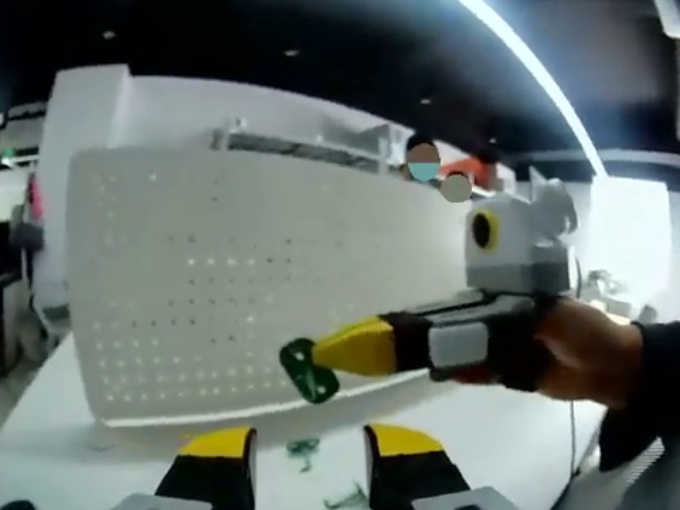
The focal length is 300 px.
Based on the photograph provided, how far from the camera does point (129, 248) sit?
291 mm

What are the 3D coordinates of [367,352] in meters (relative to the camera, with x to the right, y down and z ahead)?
(0.015, 0.050, 0.151)

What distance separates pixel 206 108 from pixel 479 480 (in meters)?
3.07

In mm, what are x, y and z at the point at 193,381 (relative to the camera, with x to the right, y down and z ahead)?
(-195, 168, 344)

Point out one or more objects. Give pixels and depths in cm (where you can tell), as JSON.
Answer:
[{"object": "tabletop", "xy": [61, 435]}, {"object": "white perforated mounting plate", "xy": [231, 293], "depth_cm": 36.4}, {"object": "green hook", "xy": [305, 370], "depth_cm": 16.1}]

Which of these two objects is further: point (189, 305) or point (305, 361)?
point (189, 305)

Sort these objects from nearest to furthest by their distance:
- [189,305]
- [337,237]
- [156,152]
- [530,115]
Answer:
1. [156,152]
2. [189,305]
3. [337,237]
4. [530,115]

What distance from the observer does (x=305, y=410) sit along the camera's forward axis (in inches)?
16.68

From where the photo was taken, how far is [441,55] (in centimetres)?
224.1

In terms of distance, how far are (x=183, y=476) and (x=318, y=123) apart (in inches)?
128.30

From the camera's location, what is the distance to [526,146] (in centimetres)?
376.5

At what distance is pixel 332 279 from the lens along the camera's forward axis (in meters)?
0.44

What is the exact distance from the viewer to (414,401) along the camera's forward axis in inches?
18.54

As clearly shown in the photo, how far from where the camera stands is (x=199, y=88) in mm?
2354

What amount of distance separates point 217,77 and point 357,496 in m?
3.15

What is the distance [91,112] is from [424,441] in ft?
9.74

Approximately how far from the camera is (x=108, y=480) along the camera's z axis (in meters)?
0.18

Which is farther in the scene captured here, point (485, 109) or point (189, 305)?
point (485, 109)
